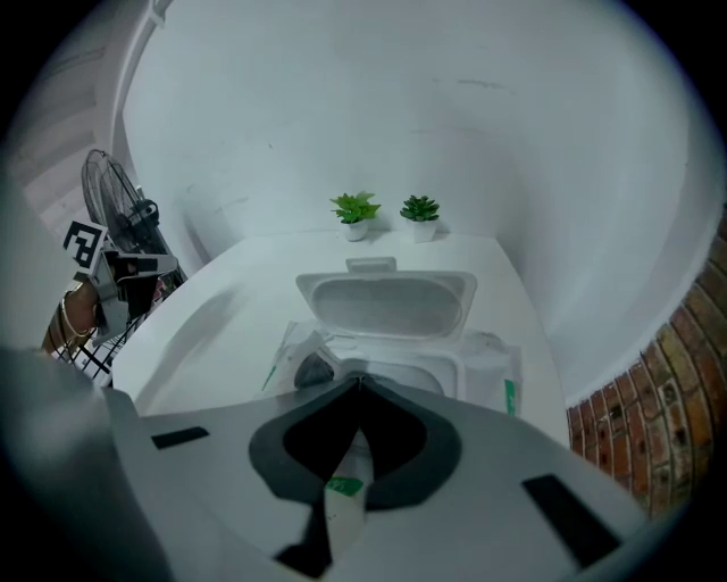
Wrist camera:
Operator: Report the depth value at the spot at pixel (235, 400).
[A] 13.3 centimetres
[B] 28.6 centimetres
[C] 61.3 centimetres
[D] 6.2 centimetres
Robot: [A]
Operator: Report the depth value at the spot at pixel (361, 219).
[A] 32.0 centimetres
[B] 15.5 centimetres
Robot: [A]
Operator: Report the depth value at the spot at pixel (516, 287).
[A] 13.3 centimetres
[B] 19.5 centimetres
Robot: [B]
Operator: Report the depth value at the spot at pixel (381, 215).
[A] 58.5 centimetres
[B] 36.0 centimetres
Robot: [B]
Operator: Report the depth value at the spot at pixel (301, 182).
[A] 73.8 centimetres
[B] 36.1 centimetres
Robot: [B]
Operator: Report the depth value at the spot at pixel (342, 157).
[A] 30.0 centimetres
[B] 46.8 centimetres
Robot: [A]
